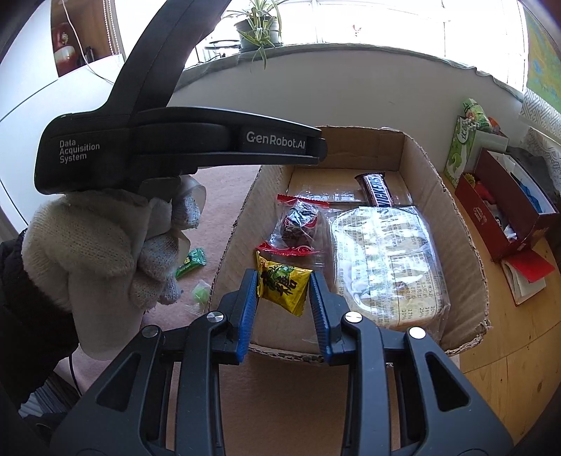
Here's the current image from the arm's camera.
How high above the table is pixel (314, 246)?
approximately 2.4 cm
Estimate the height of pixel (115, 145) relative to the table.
approximately 15.9 cm
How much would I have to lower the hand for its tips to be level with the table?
approximately 5.4 cm
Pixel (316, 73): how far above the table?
approximately 9.8 cm
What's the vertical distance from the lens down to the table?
approximately 17.0 cm
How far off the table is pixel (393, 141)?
approximately 5.3 cm
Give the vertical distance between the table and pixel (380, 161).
approximately 2.1 cm
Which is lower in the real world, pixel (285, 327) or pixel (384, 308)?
pixel (285, 327)
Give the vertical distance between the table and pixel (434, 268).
approximately 5.2 cm
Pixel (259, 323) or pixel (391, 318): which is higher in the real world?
pixel (391, 318)
